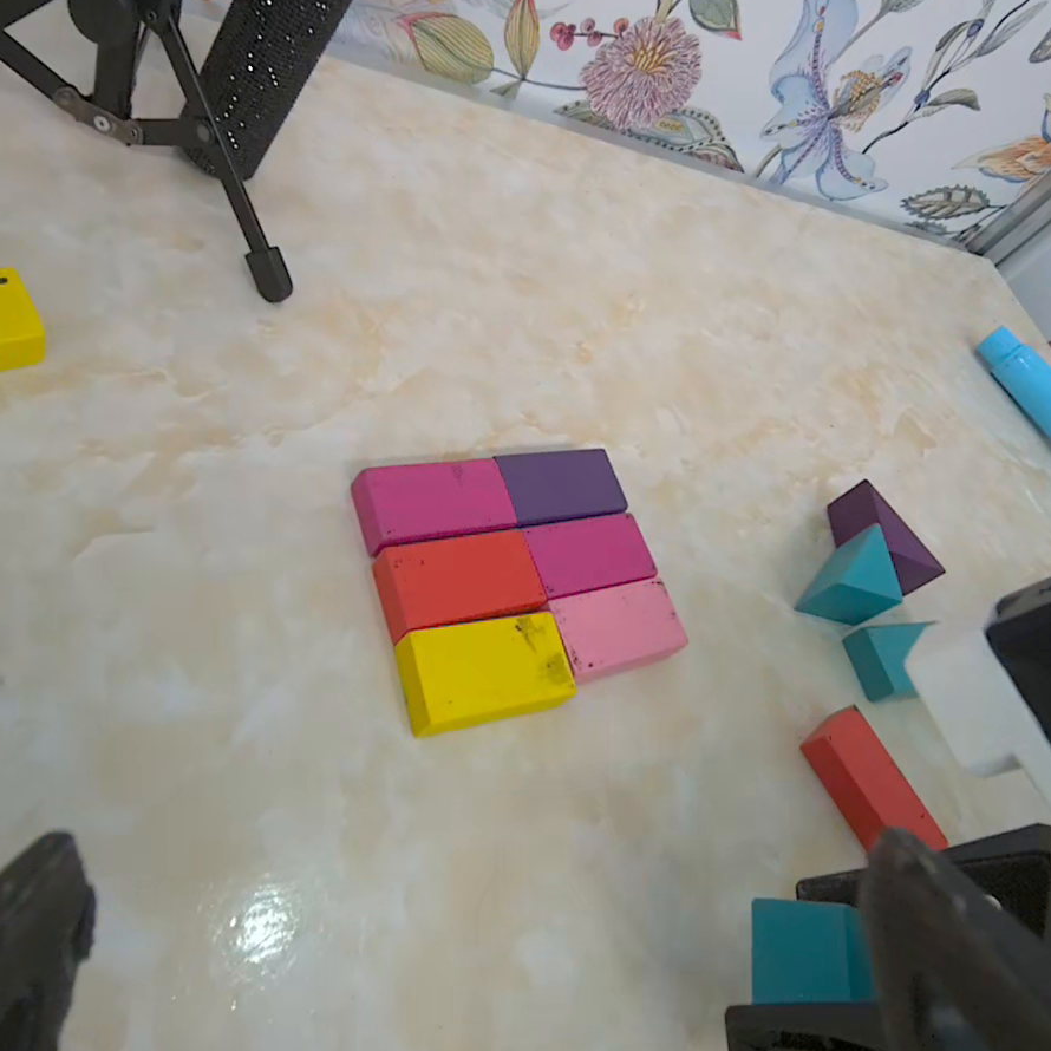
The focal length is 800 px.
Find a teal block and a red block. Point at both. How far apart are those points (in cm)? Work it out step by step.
Teal block: pixel (857, 587), depth ≈ 36.5 cm
Red block: pixel (463, 578), depth ≈ 28.9 cm
Difference in the image plane ≈ 18.0 cm
Depth difference = 36.5 - 28.9 = 7.6 cm
Total distance = sqrt(difference in the image plane^2 + depth difference^2) = sqrt(18.0^2 + 7.6^2) = 19.5 cm
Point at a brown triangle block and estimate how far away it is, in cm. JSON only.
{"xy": [857, 509], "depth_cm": 41.5}
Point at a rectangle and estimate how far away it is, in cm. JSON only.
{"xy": [589, 553], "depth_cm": 32.4}
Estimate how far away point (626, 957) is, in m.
0.258
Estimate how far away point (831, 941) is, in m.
0.220
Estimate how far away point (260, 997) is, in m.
0.210
